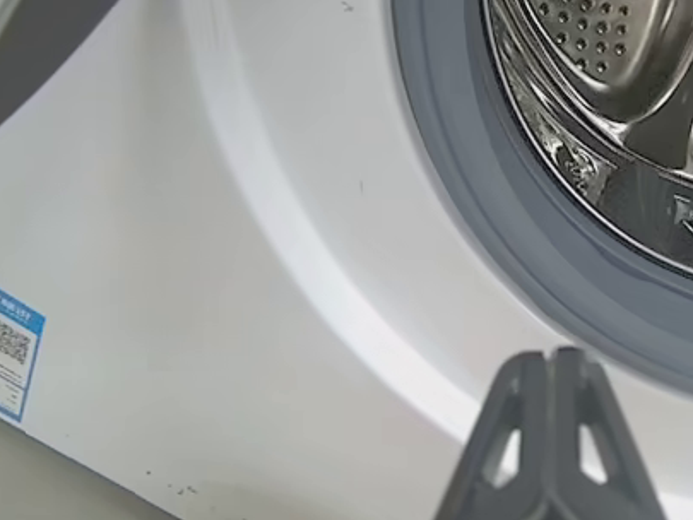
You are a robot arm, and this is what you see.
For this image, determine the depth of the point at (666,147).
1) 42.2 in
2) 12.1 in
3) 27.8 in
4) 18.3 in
3
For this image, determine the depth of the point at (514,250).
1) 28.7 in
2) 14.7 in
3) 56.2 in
2
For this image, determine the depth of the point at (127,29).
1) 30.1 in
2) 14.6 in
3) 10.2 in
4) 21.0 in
2
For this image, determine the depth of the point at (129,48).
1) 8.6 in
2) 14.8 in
2
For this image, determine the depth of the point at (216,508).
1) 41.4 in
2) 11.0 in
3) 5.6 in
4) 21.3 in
4
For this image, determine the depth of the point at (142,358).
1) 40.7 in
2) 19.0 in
2
